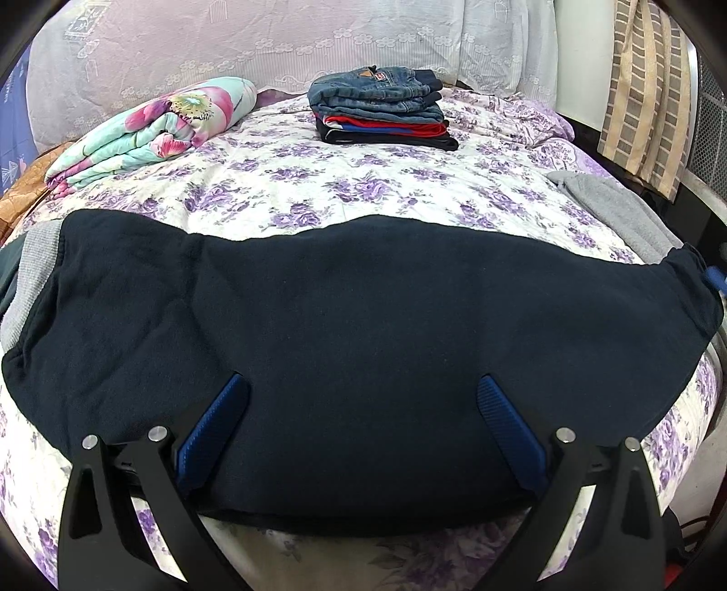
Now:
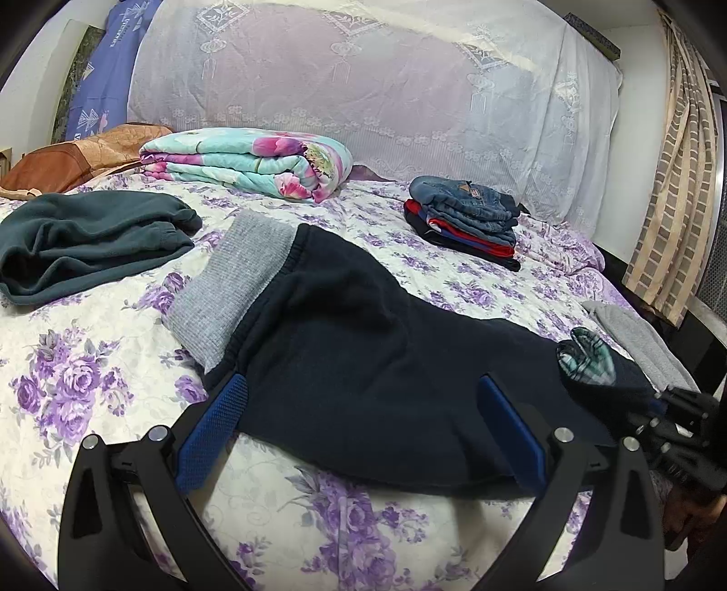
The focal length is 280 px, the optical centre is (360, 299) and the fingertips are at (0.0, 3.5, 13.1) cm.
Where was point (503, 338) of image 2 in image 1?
[340, 248]
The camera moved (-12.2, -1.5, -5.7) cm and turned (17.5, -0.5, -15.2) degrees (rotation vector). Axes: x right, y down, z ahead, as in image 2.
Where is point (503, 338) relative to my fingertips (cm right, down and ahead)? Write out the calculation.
In image 1: (340, 248)
Lens distortion: too large to triangulate
Estimated depth ≈ 20.2 cm
Right of the camera ≈ 11.4 cm
Down from the camera ≈ 3.2 cm
From the fingertips = (right, down, depth) − fingertips = (11.4, 3.2, 20.2) − (0.0, 3.5, 13.1) = (11.4, -0.3, 7.1) cm
If I closed now, would that point be between the fingertips? no
